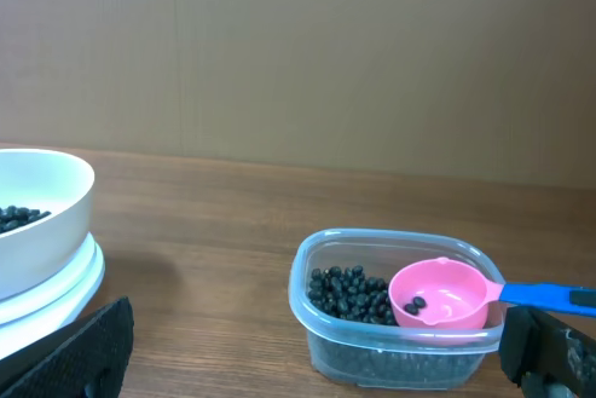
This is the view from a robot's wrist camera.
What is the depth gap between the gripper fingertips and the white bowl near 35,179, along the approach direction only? ~26.1 centimetres
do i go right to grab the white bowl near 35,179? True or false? False
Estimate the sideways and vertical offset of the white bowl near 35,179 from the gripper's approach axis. Left 27.5 centimetres, down 8.2 centimetres
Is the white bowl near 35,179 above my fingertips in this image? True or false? True
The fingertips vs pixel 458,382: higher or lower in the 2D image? Higher
